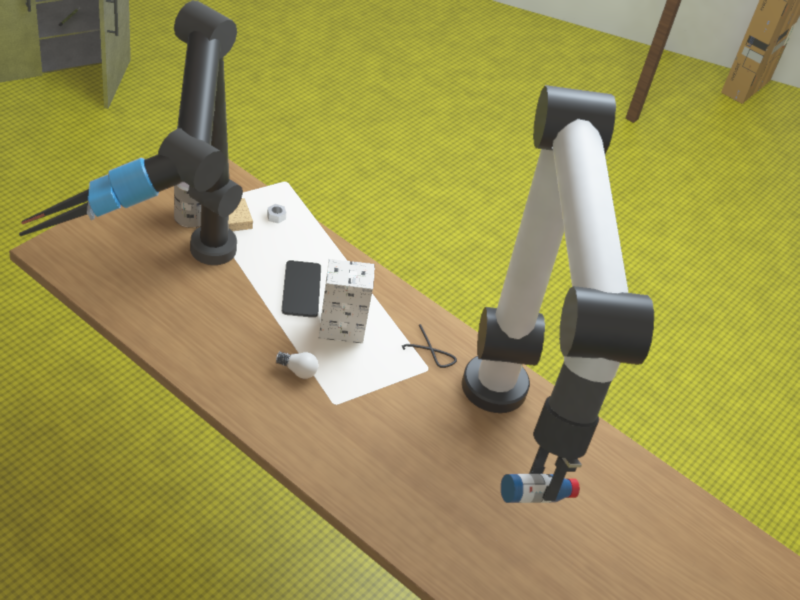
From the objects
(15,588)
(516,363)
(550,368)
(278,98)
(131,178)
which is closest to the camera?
(131,178)

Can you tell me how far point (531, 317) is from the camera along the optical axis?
6.692 feet

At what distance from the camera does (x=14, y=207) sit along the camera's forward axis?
3417 mm

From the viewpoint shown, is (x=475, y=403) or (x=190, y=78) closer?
(x=190, y=78)

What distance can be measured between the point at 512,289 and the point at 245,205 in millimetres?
723

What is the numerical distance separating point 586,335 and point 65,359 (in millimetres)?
1892

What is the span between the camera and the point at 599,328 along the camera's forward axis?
60.69 inches

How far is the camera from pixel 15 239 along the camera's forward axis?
3.32 metres

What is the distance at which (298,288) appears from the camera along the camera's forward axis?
2.33 m

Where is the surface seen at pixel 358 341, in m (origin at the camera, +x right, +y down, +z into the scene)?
(-0.082, 0.082, 2.251)

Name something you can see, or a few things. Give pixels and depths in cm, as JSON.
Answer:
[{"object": "bottle", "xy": [534, 488], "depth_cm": 168.8}, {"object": "nut", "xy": [278, 210], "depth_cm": 248.3}]

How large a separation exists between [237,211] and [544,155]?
84.7 cm

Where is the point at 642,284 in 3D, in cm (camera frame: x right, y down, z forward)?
(76.7, -4.9, 358.4)

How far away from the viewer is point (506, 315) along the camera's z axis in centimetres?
204.2

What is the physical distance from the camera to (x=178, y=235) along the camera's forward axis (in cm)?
239.6

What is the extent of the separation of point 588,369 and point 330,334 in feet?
2.52

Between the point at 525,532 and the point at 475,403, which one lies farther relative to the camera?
the point at 475,403

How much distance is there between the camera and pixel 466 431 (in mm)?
2139
